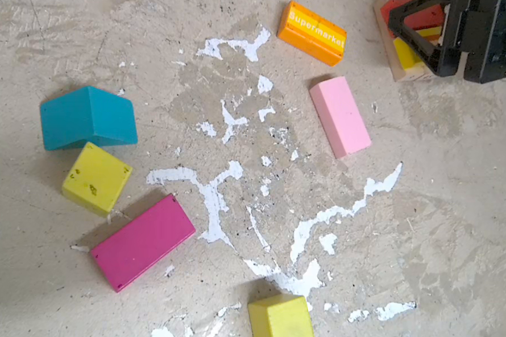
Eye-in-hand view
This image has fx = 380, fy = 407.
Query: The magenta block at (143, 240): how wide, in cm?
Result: 2.9 centimeters.
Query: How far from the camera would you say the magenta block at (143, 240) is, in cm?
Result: 23.7 centimeters.
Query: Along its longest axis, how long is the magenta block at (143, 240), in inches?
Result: 2.4 inches.
